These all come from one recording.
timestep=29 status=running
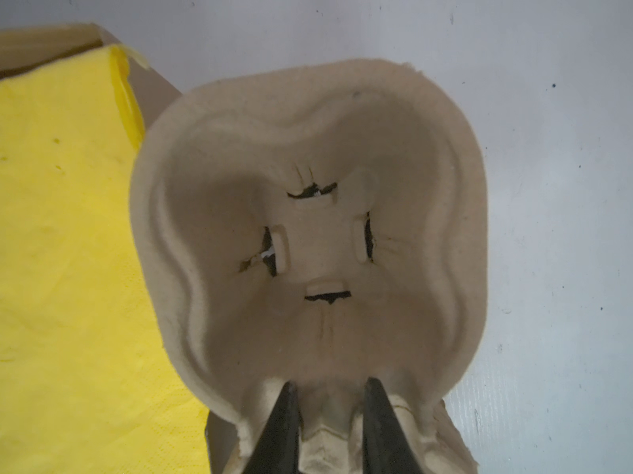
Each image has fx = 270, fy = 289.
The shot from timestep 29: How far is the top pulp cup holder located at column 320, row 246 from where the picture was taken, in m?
0.143m
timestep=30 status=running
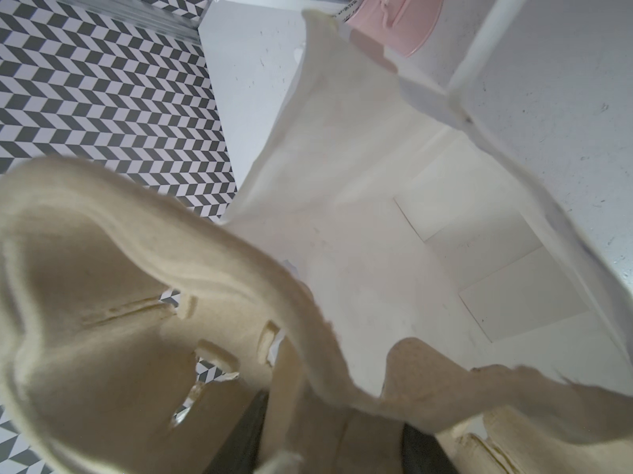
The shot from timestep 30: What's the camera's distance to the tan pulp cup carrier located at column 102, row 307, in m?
0.078m
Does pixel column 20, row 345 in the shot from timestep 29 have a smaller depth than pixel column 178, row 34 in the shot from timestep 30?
yes
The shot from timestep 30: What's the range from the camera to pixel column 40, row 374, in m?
0.070m
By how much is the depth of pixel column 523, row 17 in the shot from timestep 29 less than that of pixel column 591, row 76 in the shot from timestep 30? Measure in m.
0.069m
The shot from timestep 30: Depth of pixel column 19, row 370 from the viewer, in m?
0.067m
